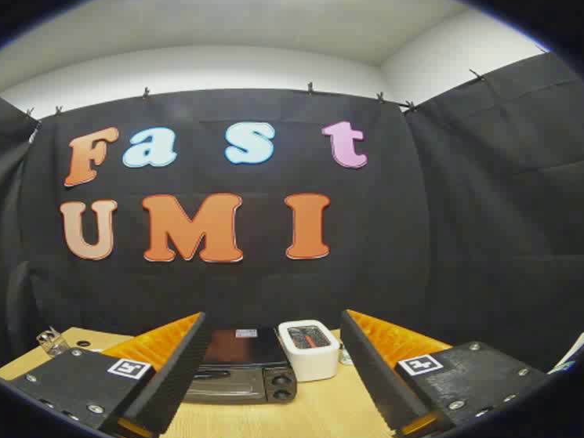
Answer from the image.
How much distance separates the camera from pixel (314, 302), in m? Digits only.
1.00
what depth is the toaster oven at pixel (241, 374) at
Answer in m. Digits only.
0.43
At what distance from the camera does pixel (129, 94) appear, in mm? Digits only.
1140
